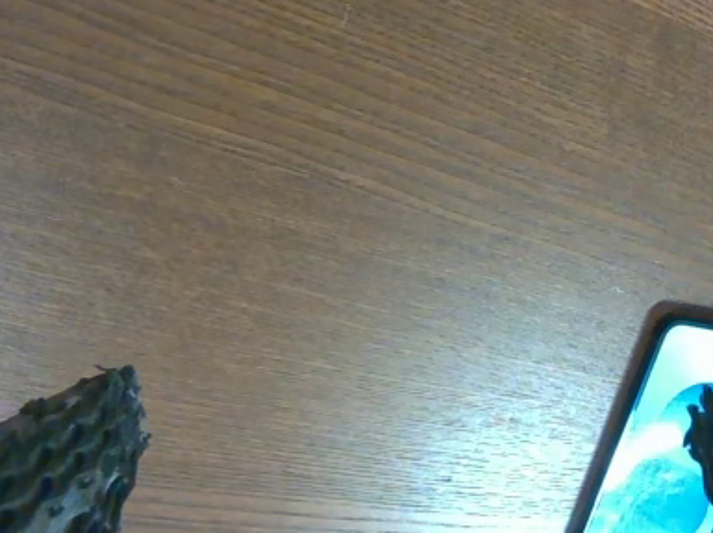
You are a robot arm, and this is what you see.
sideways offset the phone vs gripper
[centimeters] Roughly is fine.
right 11
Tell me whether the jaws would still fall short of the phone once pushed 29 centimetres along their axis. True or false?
False.
